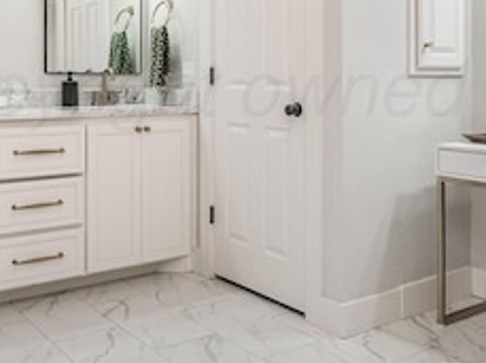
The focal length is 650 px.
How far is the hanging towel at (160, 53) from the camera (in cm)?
370.3
